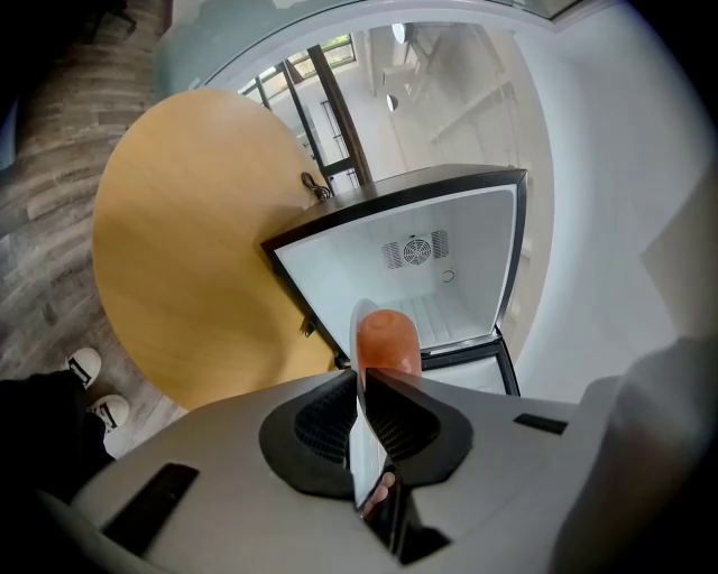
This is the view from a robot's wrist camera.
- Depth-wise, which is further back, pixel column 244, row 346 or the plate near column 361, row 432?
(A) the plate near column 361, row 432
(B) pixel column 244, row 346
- A
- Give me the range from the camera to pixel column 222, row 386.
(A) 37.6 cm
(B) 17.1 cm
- B
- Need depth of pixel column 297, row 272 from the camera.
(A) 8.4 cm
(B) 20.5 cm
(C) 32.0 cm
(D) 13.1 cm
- C
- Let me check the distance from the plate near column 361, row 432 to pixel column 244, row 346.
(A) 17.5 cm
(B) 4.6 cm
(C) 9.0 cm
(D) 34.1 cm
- D
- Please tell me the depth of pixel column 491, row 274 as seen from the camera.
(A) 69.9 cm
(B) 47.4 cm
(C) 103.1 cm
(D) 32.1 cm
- D
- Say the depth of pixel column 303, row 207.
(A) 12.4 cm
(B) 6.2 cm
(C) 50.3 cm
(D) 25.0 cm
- C
